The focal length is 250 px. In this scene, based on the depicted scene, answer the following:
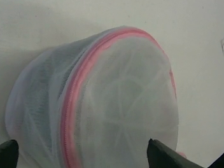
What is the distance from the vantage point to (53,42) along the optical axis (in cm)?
30.8

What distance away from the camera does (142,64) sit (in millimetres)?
207

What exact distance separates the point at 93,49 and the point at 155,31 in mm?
305

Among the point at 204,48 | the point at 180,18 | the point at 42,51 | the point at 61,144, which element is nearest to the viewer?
the point at 61,144

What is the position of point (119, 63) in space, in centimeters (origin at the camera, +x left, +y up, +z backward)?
(-0.6, 1.5, -19.0)

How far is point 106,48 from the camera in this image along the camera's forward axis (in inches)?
7.10

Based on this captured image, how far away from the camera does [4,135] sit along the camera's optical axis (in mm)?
260

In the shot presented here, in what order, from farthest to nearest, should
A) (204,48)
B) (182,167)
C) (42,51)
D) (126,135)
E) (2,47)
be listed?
(204,48) → (42,51) → (2,47) → (126,135) → (182,167)

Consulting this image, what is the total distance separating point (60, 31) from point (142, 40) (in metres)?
0.14

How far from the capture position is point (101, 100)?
177 mm

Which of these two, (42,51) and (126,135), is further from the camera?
(42,51)

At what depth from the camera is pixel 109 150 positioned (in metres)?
0.18

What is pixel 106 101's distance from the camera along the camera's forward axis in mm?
180

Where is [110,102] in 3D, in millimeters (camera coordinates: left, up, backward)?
(1, -14, -183)

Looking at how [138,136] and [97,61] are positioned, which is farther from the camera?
[138,136]

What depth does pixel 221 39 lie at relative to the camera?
664 millimetres

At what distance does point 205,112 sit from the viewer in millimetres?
592

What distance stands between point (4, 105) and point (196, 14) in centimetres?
46.6

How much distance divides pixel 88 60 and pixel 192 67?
43.1cm

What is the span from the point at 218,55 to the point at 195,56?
12.3 cm

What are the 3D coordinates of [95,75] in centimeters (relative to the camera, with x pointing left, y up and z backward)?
(1.2, 0.6, -17.2)

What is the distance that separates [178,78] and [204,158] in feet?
0.70
